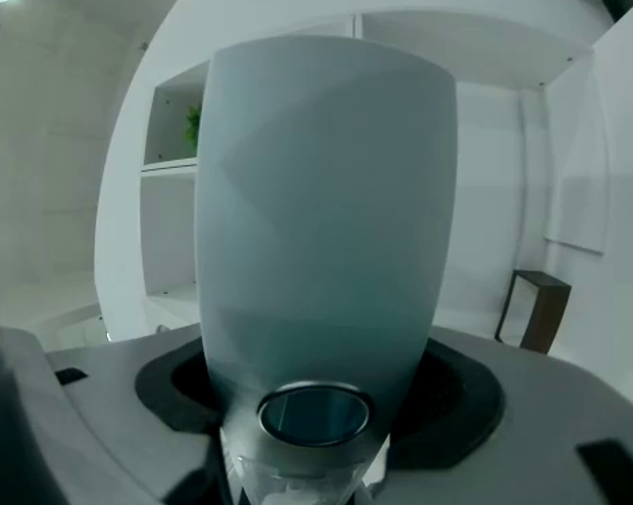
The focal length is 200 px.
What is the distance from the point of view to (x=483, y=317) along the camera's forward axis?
1.591ft

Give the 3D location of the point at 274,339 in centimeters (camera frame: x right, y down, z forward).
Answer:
(-1.2, 2.6, 5.8)

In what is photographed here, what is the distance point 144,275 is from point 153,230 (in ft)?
0.492

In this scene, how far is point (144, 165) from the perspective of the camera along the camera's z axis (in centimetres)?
46.1

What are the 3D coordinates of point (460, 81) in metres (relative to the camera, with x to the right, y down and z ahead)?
(0.384, -0.428, 0.357)

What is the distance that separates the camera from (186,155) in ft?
1.894

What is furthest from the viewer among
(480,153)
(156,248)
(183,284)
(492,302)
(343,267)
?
(183,284)

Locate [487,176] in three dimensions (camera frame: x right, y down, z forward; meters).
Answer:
(0.434, -0.176, 0.407)

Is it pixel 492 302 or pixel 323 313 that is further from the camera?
pixel 492 302

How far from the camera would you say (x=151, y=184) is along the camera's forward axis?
20.14 inches

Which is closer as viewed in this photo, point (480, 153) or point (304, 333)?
point (304, 333)

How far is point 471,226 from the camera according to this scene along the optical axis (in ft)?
1.478

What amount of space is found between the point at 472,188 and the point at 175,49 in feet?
4.544

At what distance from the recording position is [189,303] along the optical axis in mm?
581

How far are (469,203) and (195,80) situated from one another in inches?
32.39

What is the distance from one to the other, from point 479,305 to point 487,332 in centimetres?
9.7

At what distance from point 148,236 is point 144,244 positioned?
0.096ft

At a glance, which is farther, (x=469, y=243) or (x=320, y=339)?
(x=469, y=243)

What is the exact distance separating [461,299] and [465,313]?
4.5 cm

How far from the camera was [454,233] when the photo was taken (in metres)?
0.468

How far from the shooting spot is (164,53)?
61.2 cm

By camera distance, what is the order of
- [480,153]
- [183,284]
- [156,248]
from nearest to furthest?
1. [480,153]
2. [156,248]
3. [183,284]

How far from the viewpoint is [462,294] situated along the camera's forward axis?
0.493 meters
